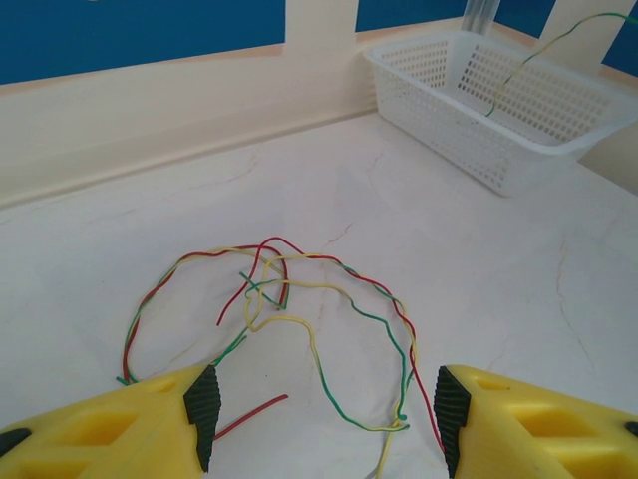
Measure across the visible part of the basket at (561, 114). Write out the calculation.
Physical size ≈ 31.4 cm
Edge pixels: (373, 66), (586, 152)
Size in the image = √((586 - 373)² + (152 - 66)²) = 230 px
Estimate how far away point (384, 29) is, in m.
0.636
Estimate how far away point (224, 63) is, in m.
0.526
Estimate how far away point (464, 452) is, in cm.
7.7
